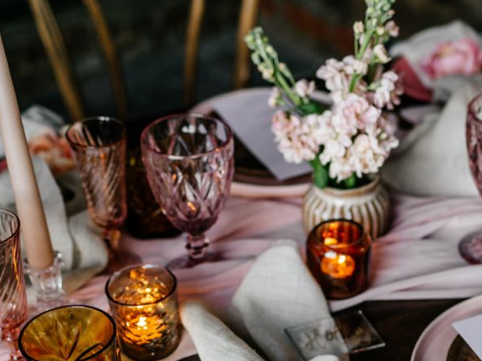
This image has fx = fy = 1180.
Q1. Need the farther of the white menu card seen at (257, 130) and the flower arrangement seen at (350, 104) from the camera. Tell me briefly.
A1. The white menu card is the farther one.

